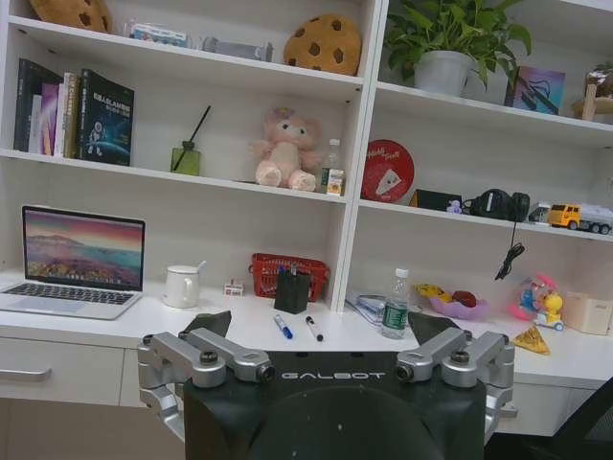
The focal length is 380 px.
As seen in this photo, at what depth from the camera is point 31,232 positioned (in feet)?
2.992

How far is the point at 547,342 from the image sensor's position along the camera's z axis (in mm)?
1097

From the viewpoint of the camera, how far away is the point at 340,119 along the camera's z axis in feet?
4.160

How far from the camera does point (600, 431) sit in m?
0.738

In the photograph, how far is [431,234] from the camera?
1350mm

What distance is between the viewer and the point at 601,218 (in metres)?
1.235

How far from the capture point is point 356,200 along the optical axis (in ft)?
3.519

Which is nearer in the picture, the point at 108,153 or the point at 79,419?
the point at 79,419

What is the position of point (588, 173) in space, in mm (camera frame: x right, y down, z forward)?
(1085, -226, 1388)

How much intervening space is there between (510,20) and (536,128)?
1.173ft

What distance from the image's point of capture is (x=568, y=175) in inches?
54.36

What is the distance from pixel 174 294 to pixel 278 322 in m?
0.267

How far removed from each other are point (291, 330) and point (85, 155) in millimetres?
748

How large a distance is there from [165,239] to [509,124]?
1.206 metres

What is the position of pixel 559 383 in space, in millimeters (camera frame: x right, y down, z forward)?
(600, 347, 853)

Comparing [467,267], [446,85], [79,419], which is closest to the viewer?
[79,419]

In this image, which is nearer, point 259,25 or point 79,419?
point 79,419

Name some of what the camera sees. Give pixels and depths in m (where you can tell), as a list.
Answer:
- white mug (180,286): 0.926 m
- small black box (292,292): 1.016 m
- red basket (265,277): 1.131 m
- water bottle (395,303)
